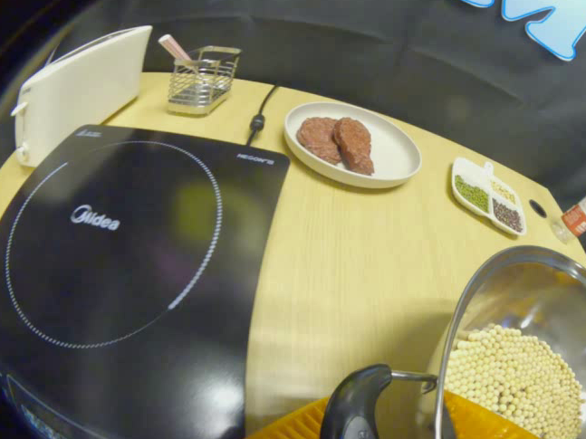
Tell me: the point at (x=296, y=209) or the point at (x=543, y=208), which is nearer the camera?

The point at (x=296, y=209).

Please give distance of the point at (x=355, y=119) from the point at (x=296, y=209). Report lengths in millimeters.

254 mm.

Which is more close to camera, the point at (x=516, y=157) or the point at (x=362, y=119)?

The point at (x=362, y=119).

